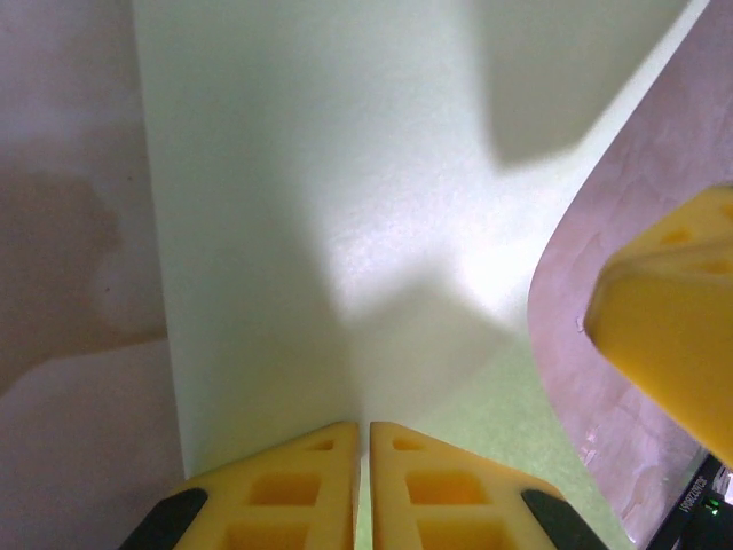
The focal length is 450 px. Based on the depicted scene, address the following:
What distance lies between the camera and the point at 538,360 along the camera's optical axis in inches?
5.44

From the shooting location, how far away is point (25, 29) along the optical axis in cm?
4.8

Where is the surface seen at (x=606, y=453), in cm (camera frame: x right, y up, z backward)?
(11.1, -7.8, -20.0)

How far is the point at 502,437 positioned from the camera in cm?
13.3

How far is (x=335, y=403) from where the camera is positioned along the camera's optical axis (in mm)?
88

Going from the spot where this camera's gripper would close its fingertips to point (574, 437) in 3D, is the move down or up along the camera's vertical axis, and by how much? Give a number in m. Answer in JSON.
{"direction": "down", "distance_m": 0.026}

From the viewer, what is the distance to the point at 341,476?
0.07 m

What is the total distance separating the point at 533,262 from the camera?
0.404ft

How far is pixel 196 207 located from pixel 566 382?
0.458 ft

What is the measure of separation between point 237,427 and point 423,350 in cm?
4.4

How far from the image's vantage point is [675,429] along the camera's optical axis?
27.3cm

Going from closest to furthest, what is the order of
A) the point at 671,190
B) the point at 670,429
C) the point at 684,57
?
the point at 684,57
the point at 671,190
the point at 670,429

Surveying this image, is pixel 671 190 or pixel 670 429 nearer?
pixel 671 190

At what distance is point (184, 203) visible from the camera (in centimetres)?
6.2

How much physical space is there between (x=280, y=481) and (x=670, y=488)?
34.1cm

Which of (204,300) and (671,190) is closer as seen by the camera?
(204,300)

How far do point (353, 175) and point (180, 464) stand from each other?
0.06 metres

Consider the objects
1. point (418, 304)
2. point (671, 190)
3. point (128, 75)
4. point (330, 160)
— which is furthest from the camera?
point (671, 190)

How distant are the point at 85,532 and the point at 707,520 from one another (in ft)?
1.36

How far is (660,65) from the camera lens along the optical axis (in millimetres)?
146

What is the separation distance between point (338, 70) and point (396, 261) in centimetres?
3.7

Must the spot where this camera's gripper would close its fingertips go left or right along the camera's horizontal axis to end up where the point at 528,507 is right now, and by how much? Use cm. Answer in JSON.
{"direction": "right", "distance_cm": 2.2}

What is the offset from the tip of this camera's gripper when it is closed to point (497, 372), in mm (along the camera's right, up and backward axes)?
(37, 9, -29)

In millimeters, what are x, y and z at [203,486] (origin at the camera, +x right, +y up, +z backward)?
(-23, -30, -65)

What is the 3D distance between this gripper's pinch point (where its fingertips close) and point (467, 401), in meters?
0.04

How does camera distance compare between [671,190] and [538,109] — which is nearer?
[538,109]

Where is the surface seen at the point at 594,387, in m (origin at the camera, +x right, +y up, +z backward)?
(0.092, -0.042, -0.174)
